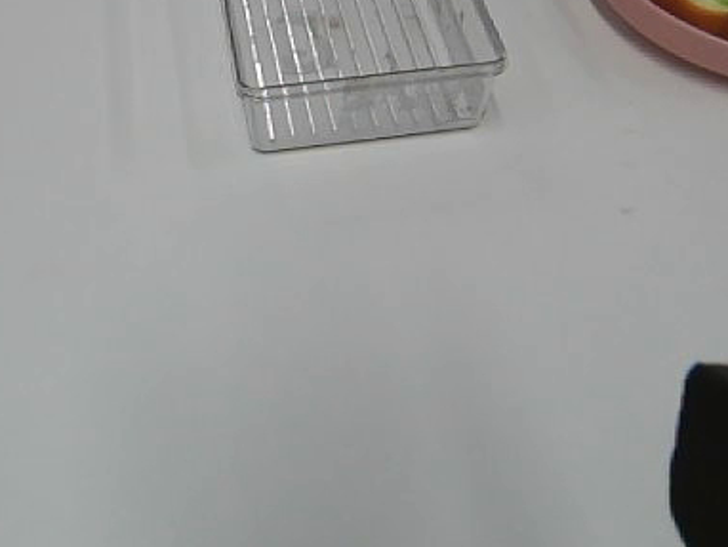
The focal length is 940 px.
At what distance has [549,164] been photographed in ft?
1.579

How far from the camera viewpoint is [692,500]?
0.403 feet

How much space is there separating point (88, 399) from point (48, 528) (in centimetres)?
5.4

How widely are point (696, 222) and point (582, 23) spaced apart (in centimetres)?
14.9

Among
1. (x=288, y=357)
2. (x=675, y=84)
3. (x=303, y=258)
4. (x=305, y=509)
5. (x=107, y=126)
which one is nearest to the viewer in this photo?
(x=305, y=509)

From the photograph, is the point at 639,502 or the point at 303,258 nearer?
the point at 639,502

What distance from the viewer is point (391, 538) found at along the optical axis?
36.4cm

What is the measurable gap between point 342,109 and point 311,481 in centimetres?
18.4

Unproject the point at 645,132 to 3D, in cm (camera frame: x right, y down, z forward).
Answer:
(14.6, -7.4, 49.7)

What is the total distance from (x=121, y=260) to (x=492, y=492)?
0.629 feet

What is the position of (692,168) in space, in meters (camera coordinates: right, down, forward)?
(0.165, -0.054, 0.485)

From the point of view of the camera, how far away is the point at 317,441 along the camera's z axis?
0.384 m

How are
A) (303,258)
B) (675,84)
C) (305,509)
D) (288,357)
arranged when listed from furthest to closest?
1. (675,84)
2. (303,258)
3. (288,357)
4. (305,509)

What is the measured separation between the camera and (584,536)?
0.370 metres

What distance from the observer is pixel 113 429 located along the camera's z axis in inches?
15.01

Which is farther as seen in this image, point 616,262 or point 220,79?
point 220,79

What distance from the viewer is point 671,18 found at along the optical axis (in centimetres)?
50.9

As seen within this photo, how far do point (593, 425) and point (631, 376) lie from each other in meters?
0.031

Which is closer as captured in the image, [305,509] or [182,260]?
[305,509]

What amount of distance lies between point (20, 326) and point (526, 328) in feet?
0.726

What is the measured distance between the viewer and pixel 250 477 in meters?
0.374

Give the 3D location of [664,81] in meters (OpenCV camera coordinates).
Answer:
(0.164, -0.106, 0.522)

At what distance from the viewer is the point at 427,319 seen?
42.1 centimetres
